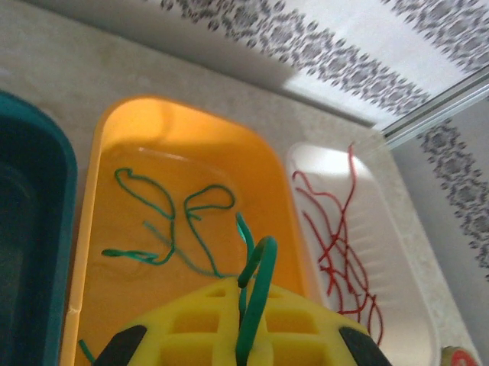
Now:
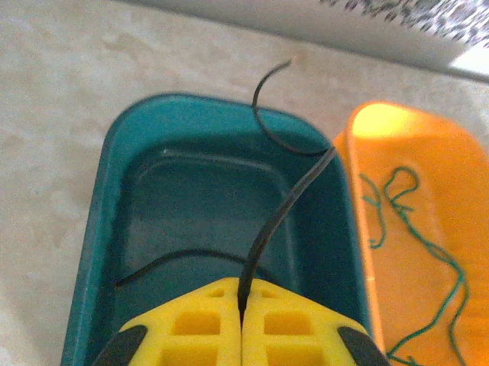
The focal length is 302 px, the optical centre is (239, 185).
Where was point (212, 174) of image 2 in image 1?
out of view
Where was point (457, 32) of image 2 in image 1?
[281, 54]
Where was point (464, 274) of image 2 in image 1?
hidden
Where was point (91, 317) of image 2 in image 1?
out of view
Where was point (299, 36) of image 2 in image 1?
[114, 30]
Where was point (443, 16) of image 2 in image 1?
[264, 35]
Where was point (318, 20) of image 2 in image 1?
[132, 15]
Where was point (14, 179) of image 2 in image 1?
out of view
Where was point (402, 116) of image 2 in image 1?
[191, 118]
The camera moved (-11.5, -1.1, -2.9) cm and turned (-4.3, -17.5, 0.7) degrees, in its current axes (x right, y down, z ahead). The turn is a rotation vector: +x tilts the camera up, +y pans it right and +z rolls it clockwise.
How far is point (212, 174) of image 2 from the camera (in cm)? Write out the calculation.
Match in image 1: out of view, so can't triangulate
Estimated depth ≈ 25.3 cm
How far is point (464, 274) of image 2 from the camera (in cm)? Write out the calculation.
Match in image 1: hidden, so can't triangulate
Estimated depth ≈ 28.1 cm
